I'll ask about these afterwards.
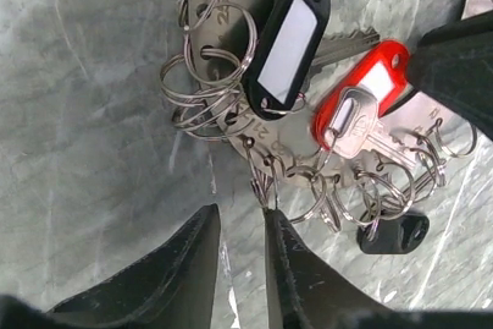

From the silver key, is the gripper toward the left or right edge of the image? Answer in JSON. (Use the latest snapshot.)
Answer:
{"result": "left"}
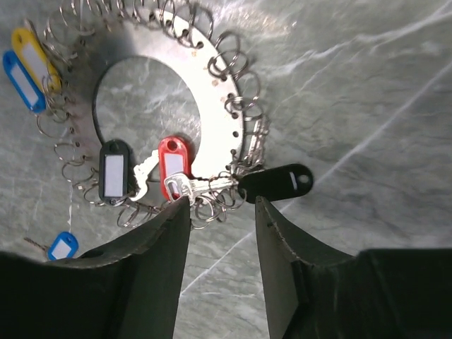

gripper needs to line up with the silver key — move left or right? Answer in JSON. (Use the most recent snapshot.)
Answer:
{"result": "left"}
